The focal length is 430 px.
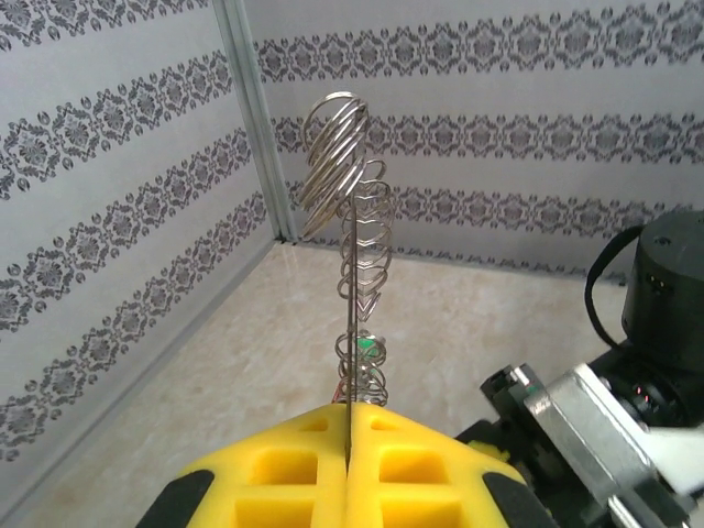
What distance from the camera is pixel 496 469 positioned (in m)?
0.066

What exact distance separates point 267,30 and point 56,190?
436 mm

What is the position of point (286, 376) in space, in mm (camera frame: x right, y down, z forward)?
(-82, 154, 610)

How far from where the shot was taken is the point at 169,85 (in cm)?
66.0

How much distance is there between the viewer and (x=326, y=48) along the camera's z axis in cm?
71.4

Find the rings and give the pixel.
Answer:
[352, 165]

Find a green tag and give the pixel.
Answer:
(365, 350)

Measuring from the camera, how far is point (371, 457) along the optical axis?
0.226ft

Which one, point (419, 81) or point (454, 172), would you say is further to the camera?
point (454, 172)

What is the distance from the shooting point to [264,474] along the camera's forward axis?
2.86 inches

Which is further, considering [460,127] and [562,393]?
[460,127]

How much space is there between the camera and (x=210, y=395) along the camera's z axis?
0.602m

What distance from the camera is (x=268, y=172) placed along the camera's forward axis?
890mm

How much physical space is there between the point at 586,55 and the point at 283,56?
1.559 feet

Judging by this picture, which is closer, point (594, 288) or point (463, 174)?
point (594, 288)

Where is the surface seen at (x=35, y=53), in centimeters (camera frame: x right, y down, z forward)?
(-35.1, -24.4, 48.6)

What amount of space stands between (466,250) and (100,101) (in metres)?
0.642

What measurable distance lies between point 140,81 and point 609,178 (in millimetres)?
709

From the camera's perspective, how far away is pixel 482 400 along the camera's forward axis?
534mm
